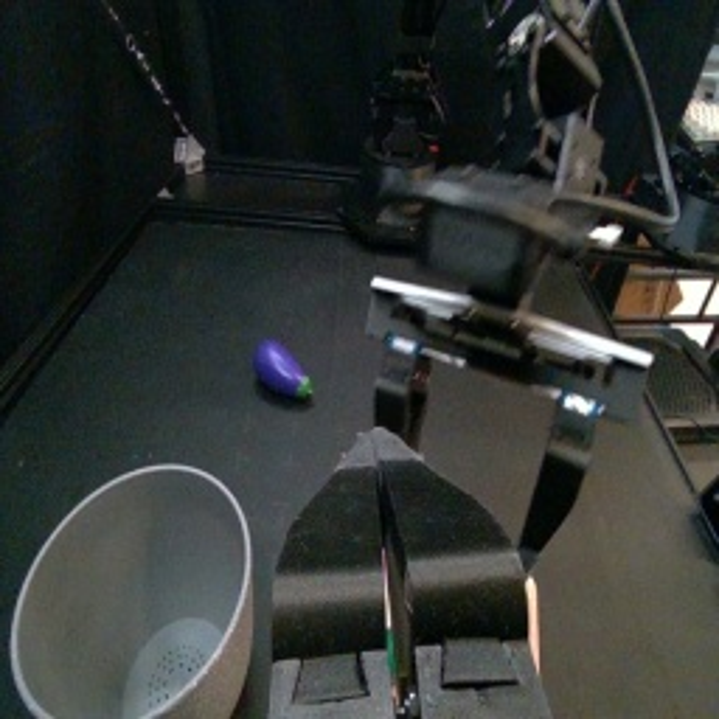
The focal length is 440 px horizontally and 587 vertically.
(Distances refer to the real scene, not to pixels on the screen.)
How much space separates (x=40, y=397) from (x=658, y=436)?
0.760 metres

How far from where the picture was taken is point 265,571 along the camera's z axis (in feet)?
1.328

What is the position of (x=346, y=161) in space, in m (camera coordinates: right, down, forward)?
(-0.029, -0.335, 0.994)

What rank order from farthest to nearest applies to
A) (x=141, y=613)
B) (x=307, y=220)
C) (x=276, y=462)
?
(x=307, y=220), (x=276, y=462), (x=141, y=613)

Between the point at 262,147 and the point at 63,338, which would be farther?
the point at 262,147

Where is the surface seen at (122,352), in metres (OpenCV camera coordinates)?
(-0.325, -0.007, 0.599)

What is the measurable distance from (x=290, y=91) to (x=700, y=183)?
0.828m

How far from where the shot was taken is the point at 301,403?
54.3 cm

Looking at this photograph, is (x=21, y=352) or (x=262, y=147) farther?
(x=262, y=147)

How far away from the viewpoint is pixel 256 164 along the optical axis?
974 mm

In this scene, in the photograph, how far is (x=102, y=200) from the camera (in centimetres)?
72.4

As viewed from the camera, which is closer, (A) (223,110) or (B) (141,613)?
(B) (141,613)

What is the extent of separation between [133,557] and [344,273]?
48.4 centimetres

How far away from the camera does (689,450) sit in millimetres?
634

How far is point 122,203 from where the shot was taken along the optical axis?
771 mm

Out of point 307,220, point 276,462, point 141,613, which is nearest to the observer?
point 141,613

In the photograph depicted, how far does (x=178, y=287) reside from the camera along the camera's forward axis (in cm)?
70.1

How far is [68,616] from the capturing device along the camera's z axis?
292mm

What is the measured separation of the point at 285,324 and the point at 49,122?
38.9 cm

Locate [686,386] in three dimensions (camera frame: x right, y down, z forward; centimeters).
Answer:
(53.0, 3.2, 70.5)

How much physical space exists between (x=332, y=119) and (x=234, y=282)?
410mm

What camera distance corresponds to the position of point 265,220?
32.78 inches

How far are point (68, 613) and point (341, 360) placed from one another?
0.372 metres
